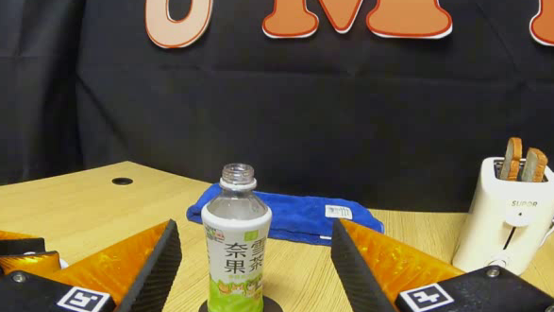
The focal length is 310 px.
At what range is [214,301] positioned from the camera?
0.247 metres

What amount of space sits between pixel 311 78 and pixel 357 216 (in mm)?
282

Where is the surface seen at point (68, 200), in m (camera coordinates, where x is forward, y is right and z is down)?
(0.497, -0.405, 0.126)

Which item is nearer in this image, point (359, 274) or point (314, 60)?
point (359, 274)

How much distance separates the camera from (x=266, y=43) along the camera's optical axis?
0.538 meters

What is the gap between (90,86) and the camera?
30.71 inches

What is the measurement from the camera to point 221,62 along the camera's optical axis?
1.948 feet

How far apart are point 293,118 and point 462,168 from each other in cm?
33.4

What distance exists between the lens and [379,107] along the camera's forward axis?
489 mm

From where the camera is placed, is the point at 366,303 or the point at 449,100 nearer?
the point at 366,303

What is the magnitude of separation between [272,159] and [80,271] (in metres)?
0.516

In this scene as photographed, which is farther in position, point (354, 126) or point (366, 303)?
point (354, 126)

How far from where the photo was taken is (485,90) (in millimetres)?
399

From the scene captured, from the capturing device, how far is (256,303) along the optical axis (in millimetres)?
252

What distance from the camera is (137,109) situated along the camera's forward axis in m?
0.730

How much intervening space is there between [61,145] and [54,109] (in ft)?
0.452

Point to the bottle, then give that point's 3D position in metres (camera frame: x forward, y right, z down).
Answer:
(236,256), at (0.218, -0.028, 0.088)

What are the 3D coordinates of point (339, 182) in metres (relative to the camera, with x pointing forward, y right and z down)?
(0.563, 0.117, 0.060)
